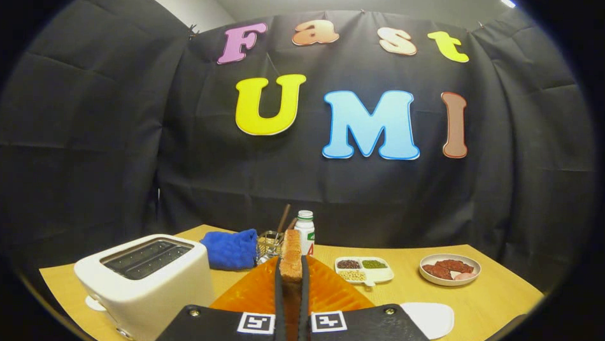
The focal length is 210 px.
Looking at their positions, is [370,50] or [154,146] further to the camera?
[154,146]

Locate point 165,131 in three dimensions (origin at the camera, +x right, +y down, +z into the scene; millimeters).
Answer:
(-743, -250, 947)

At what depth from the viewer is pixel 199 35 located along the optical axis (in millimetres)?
968

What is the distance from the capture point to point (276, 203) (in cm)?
79.0

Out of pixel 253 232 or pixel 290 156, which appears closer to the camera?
pixel 253 232

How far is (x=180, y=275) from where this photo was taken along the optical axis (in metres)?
0.201

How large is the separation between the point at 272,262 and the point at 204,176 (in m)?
0.863

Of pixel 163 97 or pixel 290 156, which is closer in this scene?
pixel 290 156

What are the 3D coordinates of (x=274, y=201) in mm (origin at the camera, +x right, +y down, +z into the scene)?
(-109, 135, 792)

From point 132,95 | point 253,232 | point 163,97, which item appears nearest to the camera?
point 253,232

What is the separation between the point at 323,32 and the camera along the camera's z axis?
79.5 cm

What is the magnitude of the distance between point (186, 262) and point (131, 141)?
0.931 metres

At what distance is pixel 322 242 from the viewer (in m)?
0.738

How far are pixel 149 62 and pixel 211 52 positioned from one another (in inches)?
14.53

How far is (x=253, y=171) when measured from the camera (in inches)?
32.35

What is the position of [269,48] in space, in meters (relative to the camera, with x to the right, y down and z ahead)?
(-0.158, -0.694, 0.859)

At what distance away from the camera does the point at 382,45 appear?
28.13 inches

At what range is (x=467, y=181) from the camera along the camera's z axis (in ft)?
2.101

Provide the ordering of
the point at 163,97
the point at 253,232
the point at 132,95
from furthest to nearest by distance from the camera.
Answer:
the point at 163,97 → the point at 132,95 → the point at 253,232

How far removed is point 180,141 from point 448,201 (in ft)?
4.086

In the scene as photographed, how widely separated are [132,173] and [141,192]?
137 millimetres

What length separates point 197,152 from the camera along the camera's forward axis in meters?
0.891

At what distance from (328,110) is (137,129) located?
3.055ft
